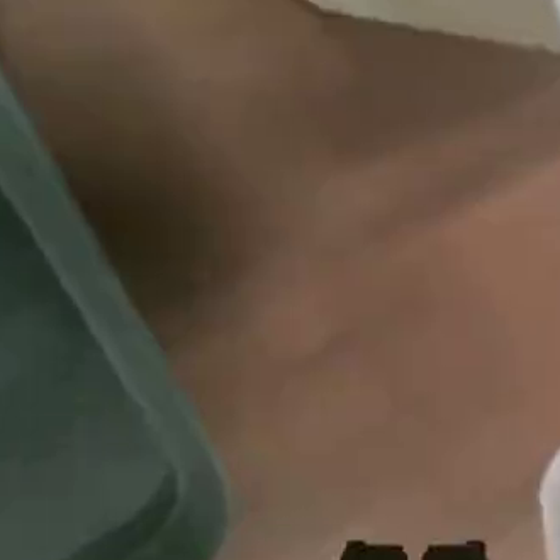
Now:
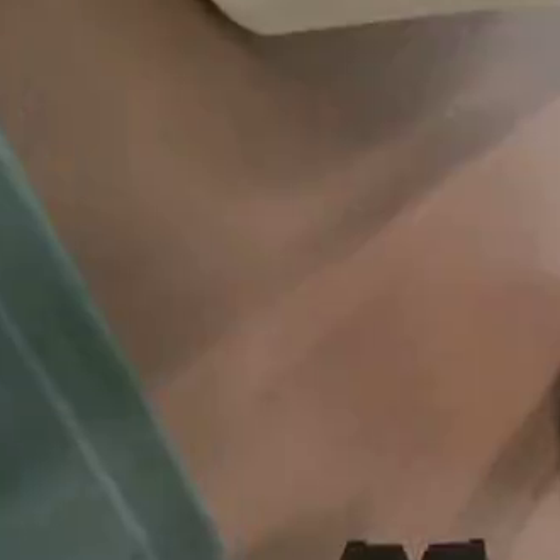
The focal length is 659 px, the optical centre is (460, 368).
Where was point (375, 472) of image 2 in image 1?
[426, 437]
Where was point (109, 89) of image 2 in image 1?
[173, 73]
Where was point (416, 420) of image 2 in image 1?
[482, 394]
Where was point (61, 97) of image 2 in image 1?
[127, 83]
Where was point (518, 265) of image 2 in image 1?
out of view
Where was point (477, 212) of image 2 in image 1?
out of view
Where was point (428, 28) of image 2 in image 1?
out of view
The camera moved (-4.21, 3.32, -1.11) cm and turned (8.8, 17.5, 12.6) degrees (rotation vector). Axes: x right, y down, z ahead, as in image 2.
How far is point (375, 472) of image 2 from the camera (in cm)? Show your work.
Same point in image 1: (426, 437)
Lens distortion: small
With the camera's turn undone = (426, 437) rotated by (-8.8, -17.5, -12.6) degrees = (241, 580)
Disparity in x = 241 - 375 = -134 px
Pixels from centre = 241 - 460 = -219 px
Depth = (focal length * move right - pixels from centre * move ahead) / disparity = (659 * (-4.21) - (-219) * (-1.11)) / (-134) = (-2774.39 - 243.09) / (-134) = -3017.48 / (-134) = 22.5 cm
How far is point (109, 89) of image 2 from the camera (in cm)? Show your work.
Same point in image 1: (173, 73)
Lens distortion: small
With the camera's turn undone = (173, 73) rotated by (-8.8, -17.5, -12.6) degrees = (-148, 240)
Disparity in x = -148 - 109 = -257 px
Pixels from centre = -148 - 460 = -608 px
Depth = (focal length * move right - pixels from centre * move ahead) / disparity = (659 * (-4.21) - (-608) * (-1.11)) / (-257) = (-2774.39 - 674.88) / (-257) = -3449.27 / (-257) = 13.4 cm
